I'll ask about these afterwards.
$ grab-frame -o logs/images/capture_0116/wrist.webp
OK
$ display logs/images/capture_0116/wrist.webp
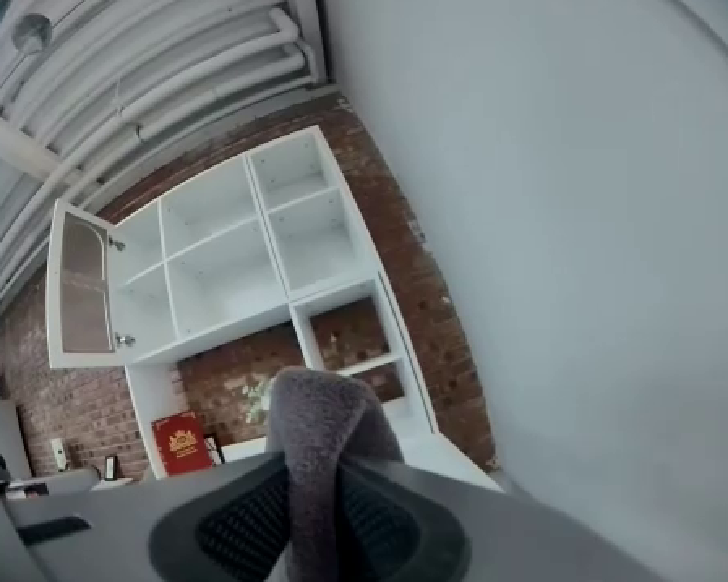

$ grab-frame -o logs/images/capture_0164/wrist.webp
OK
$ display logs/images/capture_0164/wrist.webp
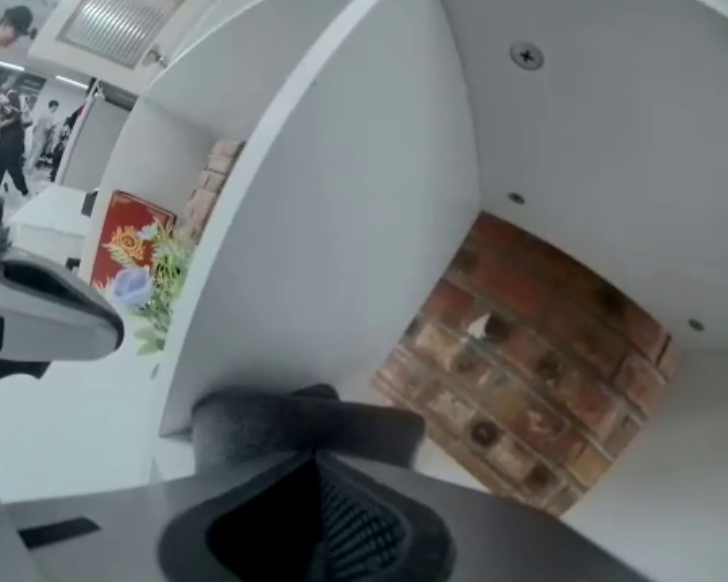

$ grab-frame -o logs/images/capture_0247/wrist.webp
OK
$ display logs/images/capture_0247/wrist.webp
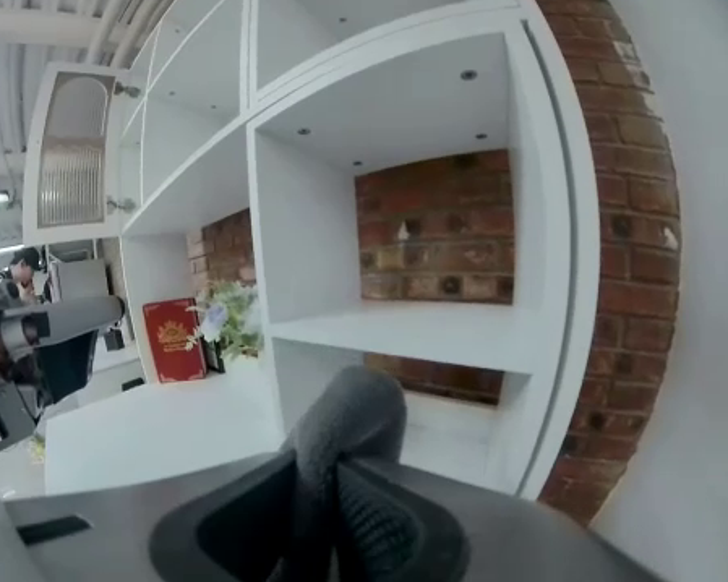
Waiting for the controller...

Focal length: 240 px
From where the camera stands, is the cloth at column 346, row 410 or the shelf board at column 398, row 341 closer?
the cloth
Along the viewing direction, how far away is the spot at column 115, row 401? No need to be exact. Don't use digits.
eighteen inches
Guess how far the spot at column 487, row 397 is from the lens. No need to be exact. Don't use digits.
eighteen inches
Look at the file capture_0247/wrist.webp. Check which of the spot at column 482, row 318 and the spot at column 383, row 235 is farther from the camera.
the spot at column 383, row 235
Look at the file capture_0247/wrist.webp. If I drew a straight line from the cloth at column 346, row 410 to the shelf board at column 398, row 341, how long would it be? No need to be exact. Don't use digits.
four inches
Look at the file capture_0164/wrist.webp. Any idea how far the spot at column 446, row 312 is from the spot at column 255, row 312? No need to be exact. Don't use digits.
eleven inches
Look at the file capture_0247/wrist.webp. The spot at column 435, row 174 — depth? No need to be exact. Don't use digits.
eighteen inches
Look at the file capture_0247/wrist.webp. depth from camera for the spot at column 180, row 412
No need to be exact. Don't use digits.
eighteen inches
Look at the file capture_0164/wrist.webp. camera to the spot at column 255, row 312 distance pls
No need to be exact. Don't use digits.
three inches
